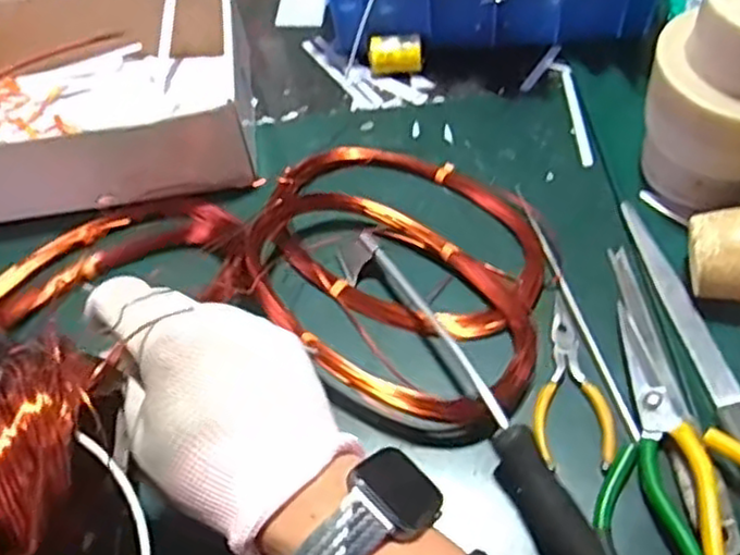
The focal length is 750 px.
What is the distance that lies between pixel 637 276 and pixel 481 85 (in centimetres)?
23.8

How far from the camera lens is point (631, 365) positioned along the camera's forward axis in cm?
45.7

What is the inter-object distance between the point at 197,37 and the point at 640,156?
385 millimetres

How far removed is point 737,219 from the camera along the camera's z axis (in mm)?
454

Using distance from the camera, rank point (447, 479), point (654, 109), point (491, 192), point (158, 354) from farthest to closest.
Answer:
point (491, 192) > point (654, 109) > point (447, 479) > point (158, 354)

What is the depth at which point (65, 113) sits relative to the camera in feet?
2.081

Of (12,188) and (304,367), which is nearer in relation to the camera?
(304,367)

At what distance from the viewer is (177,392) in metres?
0.312

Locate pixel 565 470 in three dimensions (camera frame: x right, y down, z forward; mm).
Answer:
(114, 113, 432)

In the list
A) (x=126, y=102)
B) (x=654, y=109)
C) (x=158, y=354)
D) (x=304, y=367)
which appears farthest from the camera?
(x=126, y=102)

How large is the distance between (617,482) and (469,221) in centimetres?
21.7

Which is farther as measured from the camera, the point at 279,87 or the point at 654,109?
the point at 279,87

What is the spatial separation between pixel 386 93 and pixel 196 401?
0.408 m

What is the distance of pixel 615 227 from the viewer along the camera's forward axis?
531mm

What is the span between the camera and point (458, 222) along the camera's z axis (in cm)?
55.2

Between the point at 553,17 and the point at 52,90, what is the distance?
43.7 centimetres

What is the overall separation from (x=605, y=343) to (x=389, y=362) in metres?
0.141

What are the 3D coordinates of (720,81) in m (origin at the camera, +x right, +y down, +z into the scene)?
(0.219, -0.123, 0.454)

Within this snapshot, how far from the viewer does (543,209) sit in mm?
554

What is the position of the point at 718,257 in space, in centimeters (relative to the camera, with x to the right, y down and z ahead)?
(21.6, -1.3, 45.1)

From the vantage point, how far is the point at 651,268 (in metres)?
0.501

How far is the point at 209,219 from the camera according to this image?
53.4cm

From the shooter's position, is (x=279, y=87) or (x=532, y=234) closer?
(x=532, y=234)
